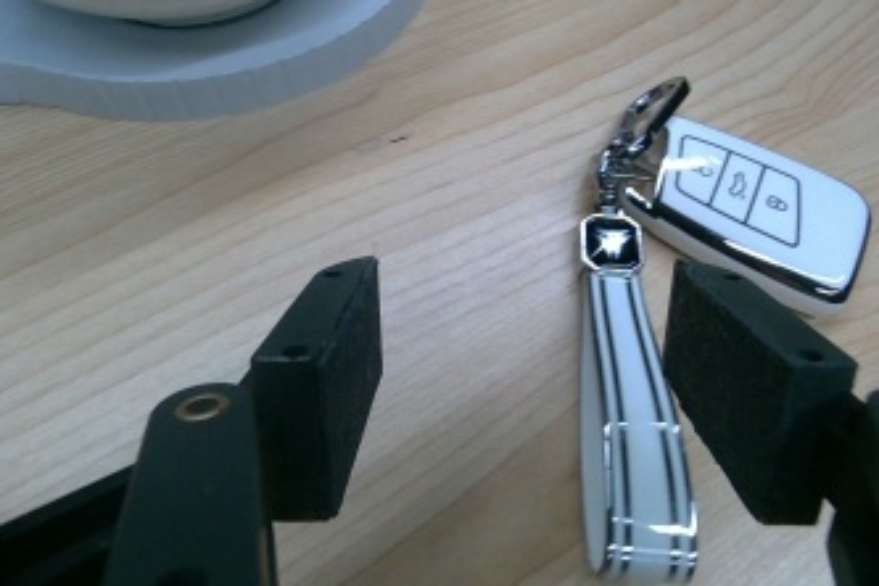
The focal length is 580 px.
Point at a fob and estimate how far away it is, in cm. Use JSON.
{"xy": [764, 217], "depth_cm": 15.2}
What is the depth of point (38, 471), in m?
0.123
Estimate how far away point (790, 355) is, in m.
0.071
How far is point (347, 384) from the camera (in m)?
0.082
